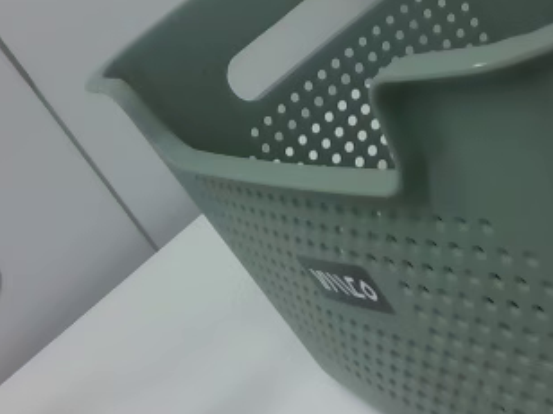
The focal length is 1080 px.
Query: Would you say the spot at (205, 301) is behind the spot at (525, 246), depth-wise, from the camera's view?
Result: yes
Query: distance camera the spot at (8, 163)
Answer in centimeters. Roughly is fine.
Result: Estimated at 86cm.
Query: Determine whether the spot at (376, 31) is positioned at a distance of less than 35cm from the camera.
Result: no
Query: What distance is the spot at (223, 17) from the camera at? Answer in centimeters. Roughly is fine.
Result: That's 55cm.
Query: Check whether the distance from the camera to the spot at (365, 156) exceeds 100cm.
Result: no
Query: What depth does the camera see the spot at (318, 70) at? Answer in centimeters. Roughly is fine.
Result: 57cm or so.
